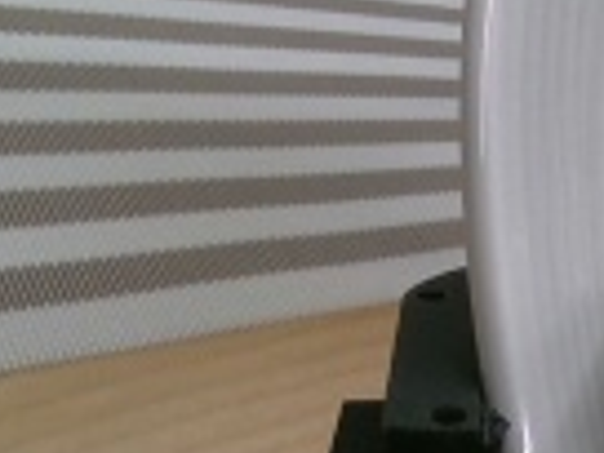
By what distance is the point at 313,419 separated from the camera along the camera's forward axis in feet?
0.75

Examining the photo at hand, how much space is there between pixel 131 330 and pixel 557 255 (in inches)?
6.02

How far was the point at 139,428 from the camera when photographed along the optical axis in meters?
0.21

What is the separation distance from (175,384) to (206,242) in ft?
0.15

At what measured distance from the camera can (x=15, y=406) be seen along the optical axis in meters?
0.20

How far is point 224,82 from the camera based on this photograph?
30.5 centimetres

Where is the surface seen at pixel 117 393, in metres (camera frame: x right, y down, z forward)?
(-0.038, 0.036, 0.213)

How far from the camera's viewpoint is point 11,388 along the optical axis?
205mm

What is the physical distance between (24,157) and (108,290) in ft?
0.14

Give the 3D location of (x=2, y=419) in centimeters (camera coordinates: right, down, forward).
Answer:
(-5.7, 3.8, 19.9)

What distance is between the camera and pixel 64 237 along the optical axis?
0.781 feet

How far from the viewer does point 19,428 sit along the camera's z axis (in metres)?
0.20

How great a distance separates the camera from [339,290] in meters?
0.26

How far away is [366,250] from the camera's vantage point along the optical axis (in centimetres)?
27.8

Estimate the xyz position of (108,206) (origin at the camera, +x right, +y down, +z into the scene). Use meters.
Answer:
(-0.046, -0.004, 0.251)
